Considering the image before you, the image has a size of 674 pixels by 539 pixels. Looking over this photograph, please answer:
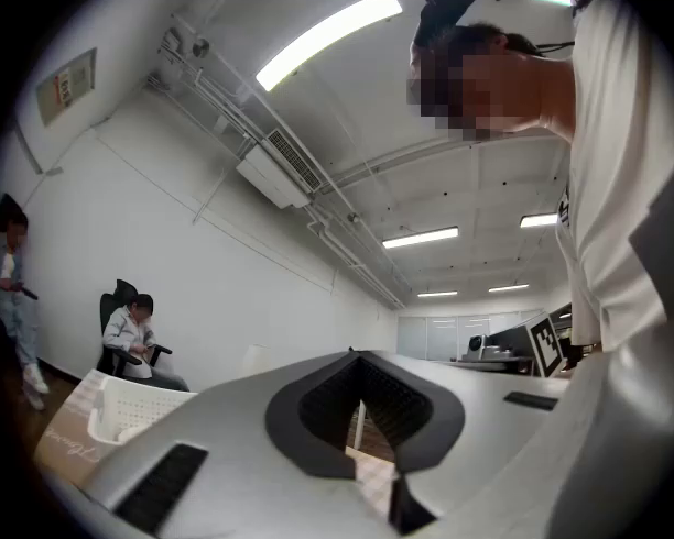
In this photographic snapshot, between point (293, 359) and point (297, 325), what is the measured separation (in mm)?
517

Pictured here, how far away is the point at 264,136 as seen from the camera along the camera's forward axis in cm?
144.4

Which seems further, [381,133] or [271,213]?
[271,213]

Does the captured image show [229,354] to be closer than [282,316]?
Yes

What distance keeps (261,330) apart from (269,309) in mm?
291

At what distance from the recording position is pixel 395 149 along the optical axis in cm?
170.0

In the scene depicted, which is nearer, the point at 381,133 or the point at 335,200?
the point at 381,133

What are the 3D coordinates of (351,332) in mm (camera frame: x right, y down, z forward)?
(319, 1407, 3525)

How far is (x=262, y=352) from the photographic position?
66.6 centimetres

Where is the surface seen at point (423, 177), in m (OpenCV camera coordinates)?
(1.199, -1.311, 1.989)

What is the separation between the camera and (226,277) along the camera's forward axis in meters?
1.730

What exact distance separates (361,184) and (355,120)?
93.7 cm

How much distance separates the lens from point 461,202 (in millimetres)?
2116

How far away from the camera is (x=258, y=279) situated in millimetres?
2058

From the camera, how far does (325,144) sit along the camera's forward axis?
1.858 meters

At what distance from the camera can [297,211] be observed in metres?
2.695

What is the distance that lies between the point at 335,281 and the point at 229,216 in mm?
2148
